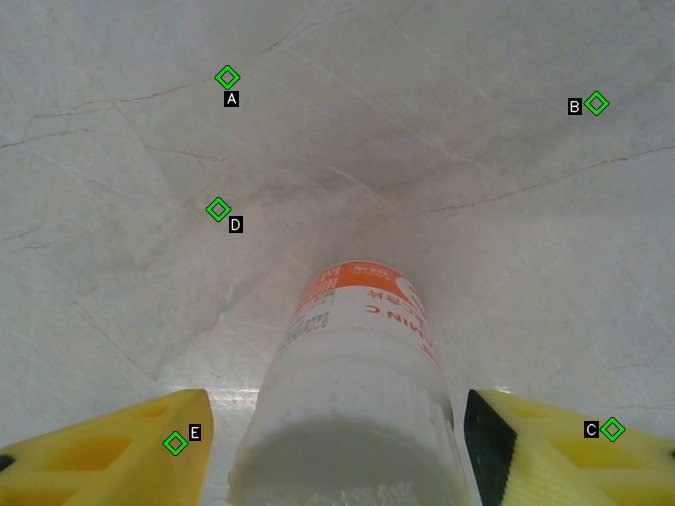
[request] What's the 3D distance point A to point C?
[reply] 13 centimeters.
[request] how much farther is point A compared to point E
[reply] 6 centimeters.
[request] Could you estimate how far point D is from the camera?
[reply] 14 centimeters.
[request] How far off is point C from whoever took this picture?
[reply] 7 centimeters.
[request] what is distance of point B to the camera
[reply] 12 centimeters.
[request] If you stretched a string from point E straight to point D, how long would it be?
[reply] 8 centimeters.
